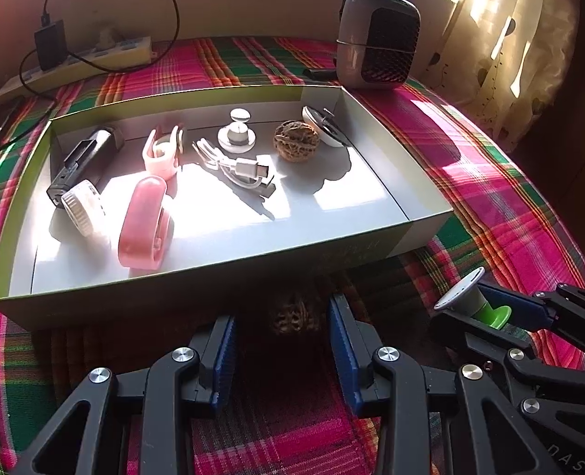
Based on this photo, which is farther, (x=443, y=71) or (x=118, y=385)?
(x=443, y=71)

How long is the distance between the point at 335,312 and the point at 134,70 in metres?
0.371

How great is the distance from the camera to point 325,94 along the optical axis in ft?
0.723

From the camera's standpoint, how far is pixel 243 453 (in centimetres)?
9.0

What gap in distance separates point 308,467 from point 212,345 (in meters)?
0.069

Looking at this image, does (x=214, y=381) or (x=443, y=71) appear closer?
(x=214, y=381)

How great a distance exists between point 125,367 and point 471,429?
129mm

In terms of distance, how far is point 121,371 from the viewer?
9.9cm

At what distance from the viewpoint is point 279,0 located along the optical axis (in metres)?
0.379

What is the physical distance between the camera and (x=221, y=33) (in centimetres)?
40.0

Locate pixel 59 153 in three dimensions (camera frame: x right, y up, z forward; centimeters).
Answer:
(-17.9, 6.3, 15.8)

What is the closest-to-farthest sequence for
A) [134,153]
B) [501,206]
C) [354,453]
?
[354,453]
[134,153]
[501,206]

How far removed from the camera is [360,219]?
0.176m

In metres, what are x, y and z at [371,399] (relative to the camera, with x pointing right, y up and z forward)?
(0.022, -0.044, 0.067)

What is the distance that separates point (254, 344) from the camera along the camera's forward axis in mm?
121

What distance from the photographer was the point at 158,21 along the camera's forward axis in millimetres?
333

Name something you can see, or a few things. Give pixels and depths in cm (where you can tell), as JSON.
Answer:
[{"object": "pink clip", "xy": [144, 222], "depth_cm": 12.0}, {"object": "small heater", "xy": [377, 41], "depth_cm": 25.7}, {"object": "loose walnut", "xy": [295, 318], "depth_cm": 10.9}, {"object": "white cable", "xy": [245, 170]}]

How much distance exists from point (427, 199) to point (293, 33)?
469mm
